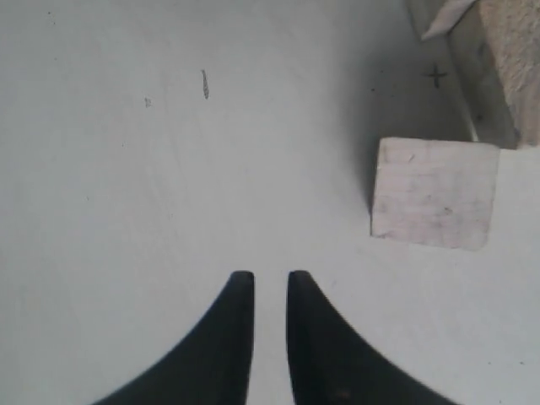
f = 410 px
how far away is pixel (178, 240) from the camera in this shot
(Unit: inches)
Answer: 8.8
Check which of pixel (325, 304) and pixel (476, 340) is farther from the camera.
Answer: pixel (476, 340)
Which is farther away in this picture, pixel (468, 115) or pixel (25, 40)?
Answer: pixel (25, 40)
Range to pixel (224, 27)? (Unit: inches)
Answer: 7.9
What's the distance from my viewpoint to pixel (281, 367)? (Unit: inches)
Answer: 8.6
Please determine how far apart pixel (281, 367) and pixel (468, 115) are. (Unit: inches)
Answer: 6.0
